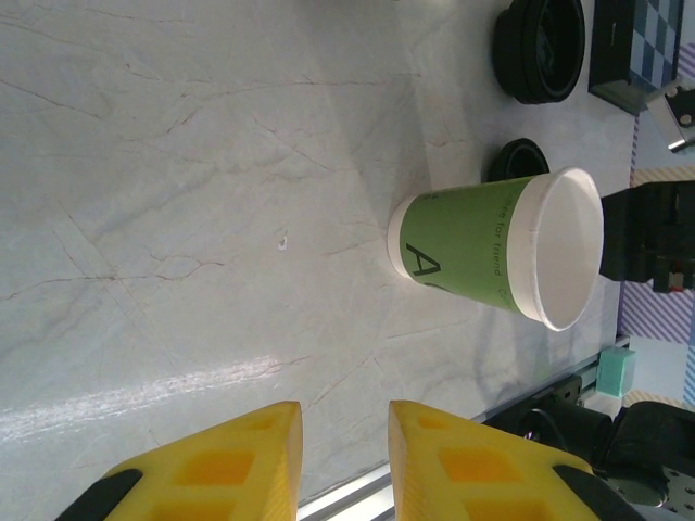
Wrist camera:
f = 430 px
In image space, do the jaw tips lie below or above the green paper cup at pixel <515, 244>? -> below
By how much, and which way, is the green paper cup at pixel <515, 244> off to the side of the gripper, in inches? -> right 3.4
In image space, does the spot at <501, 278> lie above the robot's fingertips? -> yes
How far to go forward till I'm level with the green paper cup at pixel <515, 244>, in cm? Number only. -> 12.8
